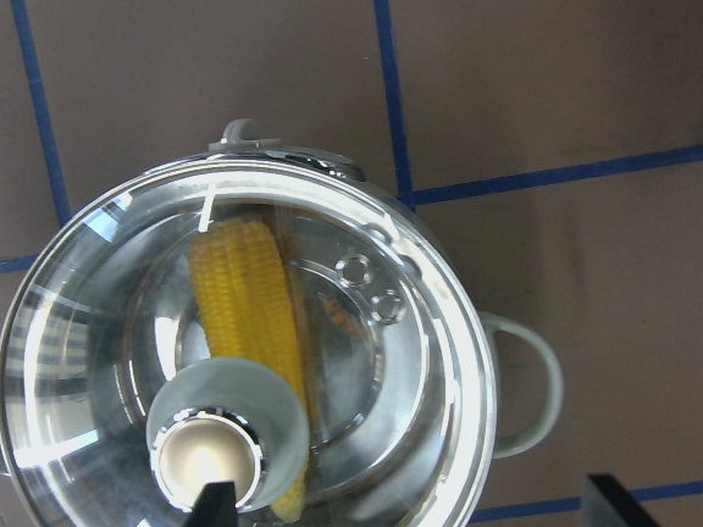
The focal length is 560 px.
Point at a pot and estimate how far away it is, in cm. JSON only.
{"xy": [244, 319], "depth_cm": 30.4}
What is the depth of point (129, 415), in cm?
32.8
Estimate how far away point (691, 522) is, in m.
0.410
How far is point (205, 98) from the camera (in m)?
0.380
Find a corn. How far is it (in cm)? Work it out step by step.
Location: (236, 270)
Opposite edges: (204, 328), (292, 309)
Apparent size = √((292 - 204)² + (328 - 309)²) = 90 px
Real size ≈ 4.9 cm
Distance = focal length × real size / apparent size = 560 × 4.9 / 90 = 30.5 cm
